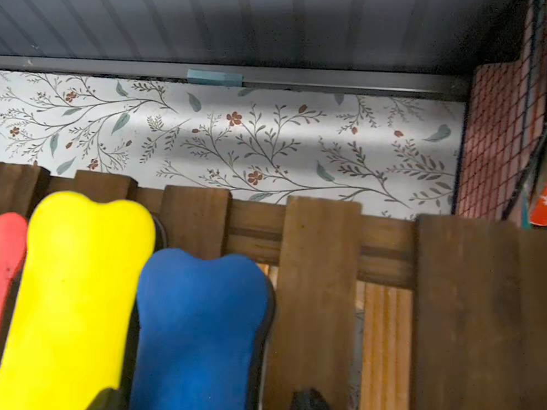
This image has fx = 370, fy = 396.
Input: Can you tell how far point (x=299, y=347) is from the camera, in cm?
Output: 11.2
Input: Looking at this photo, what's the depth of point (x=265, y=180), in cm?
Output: 42.7
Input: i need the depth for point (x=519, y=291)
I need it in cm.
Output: 11.3
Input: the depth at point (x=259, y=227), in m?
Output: 0.125
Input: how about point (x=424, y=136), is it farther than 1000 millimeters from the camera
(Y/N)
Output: N
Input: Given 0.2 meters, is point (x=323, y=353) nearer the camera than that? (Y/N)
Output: Y
